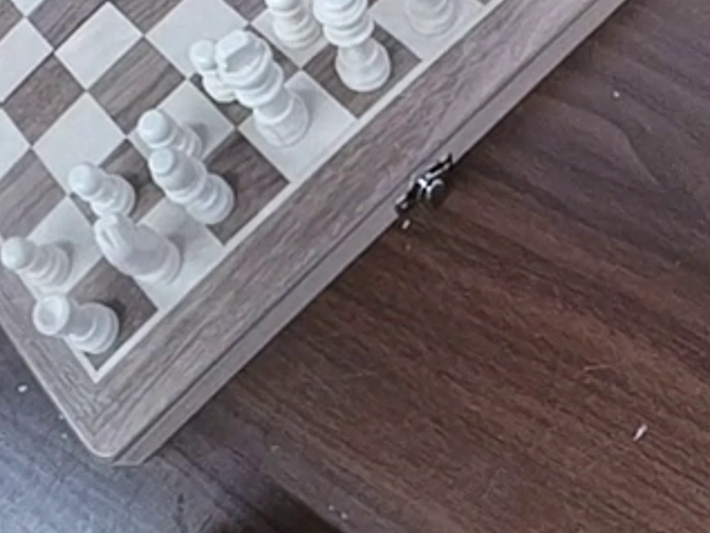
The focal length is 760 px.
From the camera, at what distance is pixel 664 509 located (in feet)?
0.738

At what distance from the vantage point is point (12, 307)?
0.259 metres

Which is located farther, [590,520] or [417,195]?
[417,195]

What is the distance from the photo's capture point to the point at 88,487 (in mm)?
264

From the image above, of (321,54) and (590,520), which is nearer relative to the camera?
(590,520)

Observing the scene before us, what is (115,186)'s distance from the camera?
251mm

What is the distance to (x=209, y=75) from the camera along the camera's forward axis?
0.833 ft

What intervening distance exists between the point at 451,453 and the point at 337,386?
45 mm

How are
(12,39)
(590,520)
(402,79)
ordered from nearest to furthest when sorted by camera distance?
1. (590,520)
2. (402,79)
3. (12,39)

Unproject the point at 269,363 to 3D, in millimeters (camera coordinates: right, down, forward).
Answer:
(-30, 34, 262)

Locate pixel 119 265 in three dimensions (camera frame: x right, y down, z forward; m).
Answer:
(-0.075, -0.001, 0.234)

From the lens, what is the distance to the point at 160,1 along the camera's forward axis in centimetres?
27.9

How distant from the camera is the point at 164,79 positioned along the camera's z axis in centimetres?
26.9

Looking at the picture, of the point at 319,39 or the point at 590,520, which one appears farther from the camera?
the point at 319,39

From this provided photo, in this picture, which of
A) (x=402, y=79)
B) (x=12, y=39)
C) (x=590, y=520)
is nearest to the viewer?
(x=590, y=520)

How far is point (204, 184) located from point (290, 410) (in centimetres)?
8.2

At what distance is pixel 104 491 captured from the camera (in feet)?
0.860

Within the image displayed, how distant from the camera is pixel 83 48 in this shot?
28.1 cm

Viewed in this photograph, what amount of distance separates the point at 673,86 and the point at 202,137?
0.562 feet

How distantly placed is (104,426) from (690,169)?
22.1 centimetres

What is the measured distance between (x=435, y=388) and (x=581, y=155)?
96 mm

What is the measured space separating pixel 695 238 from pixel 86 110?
22.6 centimetres

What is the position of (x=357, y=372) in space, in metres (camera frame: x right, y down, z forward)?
(0.001, 0.036, 0.256)
